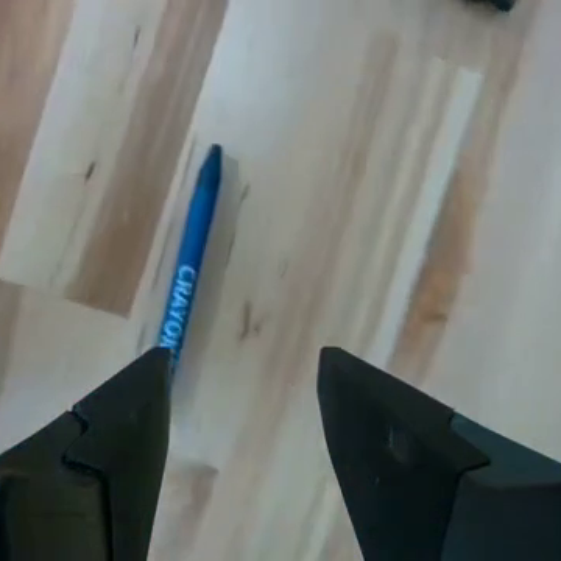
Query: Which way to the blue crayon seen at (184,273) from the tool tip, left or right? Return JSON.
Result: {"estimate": "left"}
